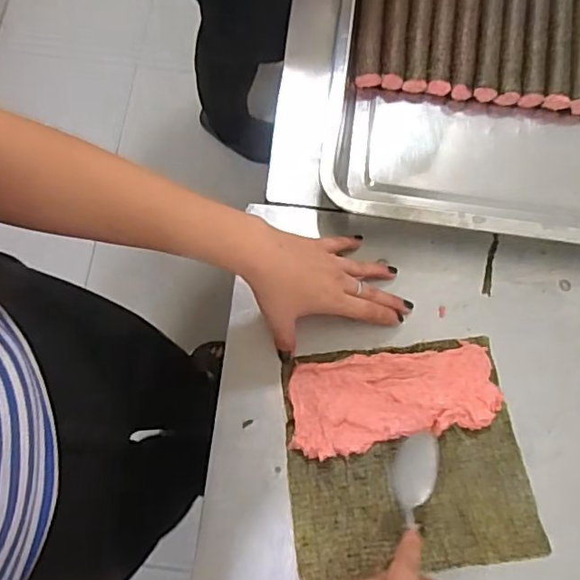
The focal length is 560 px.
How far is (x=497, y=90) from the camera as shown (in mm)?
566

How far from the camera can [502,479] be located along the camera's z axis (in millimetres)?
495

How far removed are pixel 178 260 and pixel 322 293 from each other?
2.865 ft

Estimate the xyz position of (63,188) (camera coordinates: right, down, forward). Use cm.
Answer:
(-14.5, -6.6, 35.9)

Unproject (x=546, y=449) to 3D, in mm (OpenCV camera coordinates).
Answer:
(226, 139, 508)

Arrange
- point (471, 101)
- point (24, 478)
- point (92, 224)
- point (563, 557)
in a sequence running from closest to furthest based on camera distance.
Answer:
point (24, 478) < point (92, 224) < point (563, 557) < point (471, 101)

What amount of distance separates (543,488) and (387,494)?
13.5 centimetres

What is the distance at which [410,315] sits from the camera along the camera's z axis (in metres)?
0.53

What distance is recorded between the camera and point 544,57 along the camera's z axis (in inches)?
22.45

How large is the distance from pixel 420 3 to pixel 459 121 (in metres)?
0.13

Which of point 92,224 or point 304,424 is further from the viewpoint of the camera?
point 304,424

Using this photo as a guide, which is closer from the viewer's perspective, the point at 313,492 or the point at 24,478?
the point at 24,478

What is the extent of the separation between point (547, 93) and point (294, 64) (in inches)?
10.45

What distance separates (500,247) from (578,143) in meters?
0.16

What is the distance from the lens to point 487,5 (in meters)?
0.58

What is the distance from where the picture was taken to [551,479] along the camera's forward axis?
50.0 centimetres

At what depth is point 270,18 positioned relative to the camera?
971 mm

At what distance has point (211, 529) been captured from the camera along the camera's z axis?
1.660 feet

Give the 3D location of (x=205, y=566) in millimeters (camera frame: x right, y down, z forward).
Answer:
(-72, 234, 499)

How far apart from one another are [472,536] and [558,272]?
254 millimetres

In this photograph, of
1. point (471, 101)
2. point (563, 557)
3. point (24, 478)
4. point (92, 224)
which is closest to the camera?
point (24, 478)

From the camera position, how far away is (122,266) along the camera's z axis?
1.29m

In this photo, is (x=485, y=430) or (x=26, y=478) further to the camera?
(x=485, y=430)
